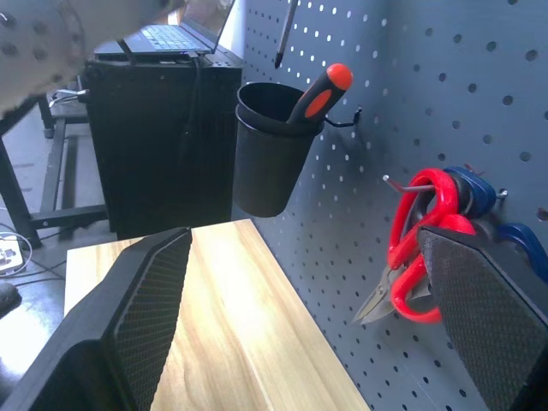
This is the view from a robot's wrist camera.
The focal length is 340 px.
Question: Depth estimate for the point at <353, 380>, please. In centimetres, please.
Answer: Around 37.5 centimetres

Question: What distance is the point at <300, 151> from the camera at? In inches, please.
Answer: Around 12.0 inches

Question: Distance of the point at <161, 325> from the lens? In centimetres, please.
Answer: Around 7.9 centimetres

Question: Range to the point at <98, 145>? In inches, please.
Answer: Around 28.7 inches

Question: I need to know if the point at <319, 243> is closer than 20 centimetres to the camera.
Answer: No

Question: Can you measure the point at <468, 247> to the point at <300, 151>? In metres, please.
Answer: Around 0.232 metres

